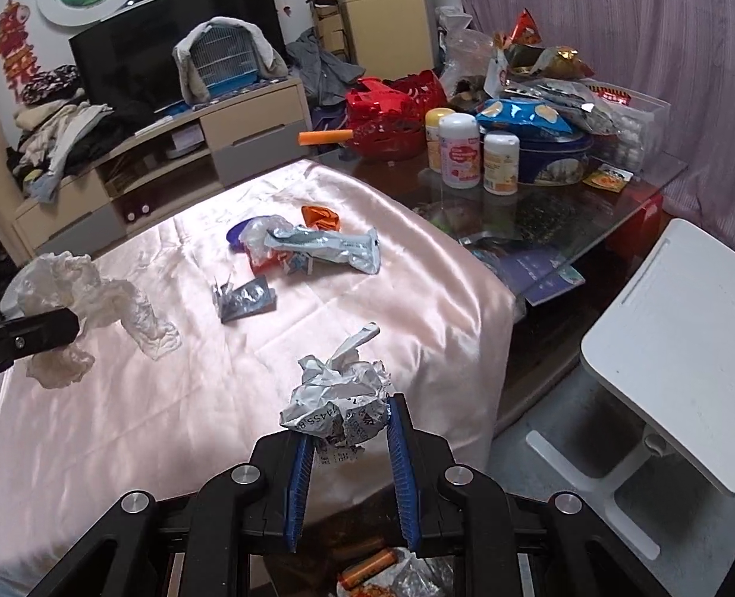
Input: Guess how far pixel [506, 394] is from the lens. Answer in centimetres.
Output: 62.4 cm
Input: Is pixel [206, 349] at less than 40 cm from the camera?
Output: yes
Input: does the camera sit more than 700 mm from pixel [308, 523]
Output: no
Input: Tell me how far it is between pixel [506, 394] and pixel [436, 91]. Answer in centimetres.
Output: 54.6 cm
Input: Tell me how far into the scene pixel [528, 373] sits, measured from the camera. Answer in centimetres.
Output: 64.9 cm
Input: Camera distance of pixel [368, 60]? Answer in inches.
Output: 65.6 in
